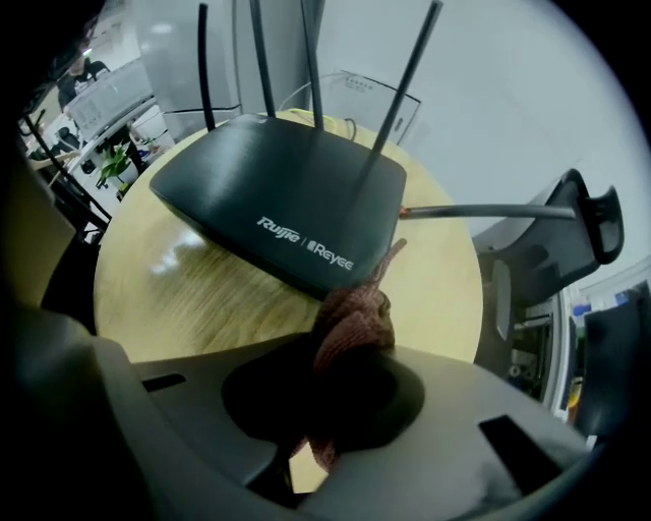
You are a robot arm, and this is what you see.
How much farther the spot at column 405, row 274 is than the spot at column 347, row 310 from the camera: 60mm.
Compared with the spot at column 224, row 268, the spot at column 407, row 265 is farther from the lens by 29mm.
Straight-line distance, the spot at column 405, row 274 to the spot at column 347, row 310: 94mm.
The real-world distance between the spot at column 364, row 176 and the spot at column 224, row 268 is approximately 157mm.
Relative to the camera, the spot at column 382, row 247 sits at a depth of 114mm.
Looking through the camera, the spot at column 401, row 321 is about 130mm away.
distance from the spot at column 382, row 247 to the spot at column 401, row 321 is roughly 75mm
